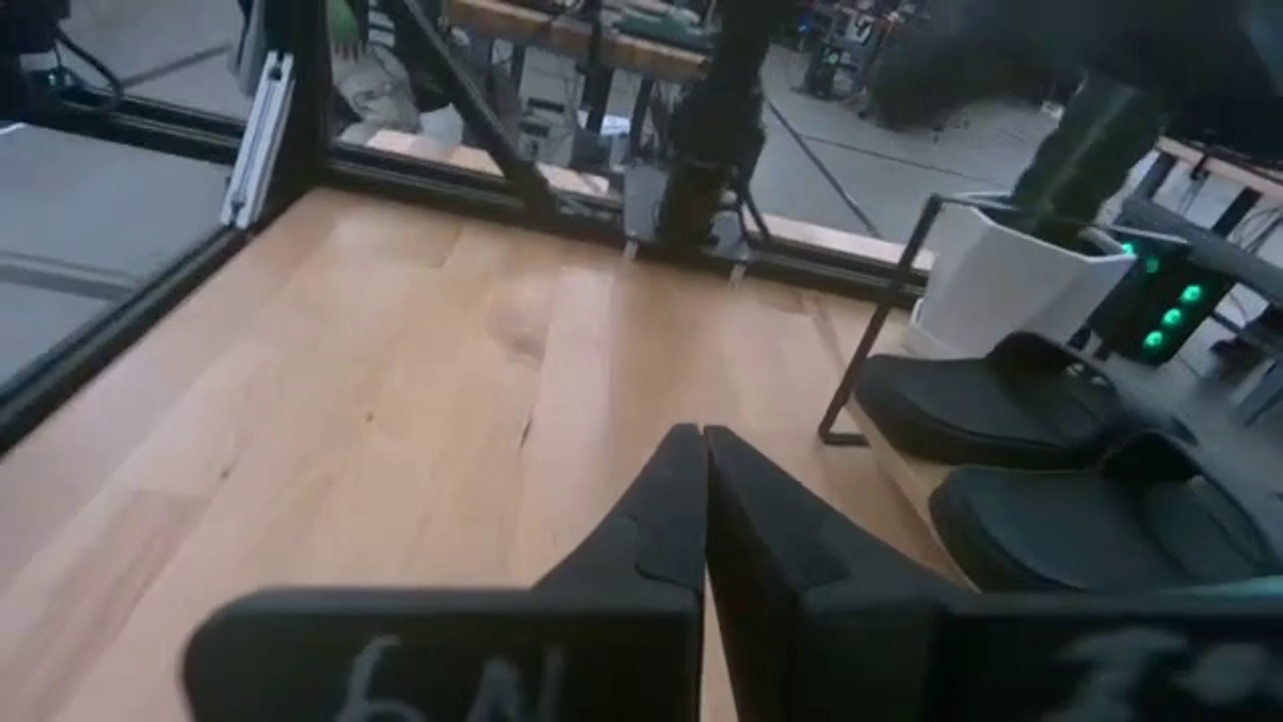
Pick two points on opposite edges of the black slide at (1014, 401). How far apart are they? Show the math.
Actual size ≈ 15.0 cm
Endpoints: (859, 401), (1123, 401)
Size in the image = 1123 − 859 = 264 px
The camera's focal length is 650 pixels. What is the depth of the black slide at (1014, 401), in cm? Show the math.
Distance = focal length × actual size / size in the image = 650 × 15.0 / 264 = 36.9 cm
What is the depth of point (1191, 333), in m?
3.093
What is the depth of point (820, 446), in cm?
45.8
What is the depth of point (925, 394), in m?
0.390
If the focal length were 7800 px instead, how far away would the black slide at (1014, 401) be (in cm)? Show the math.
Distance = focal length × actual size / size in the image = 7800 × 15.0 / 264 = 443.2 cm
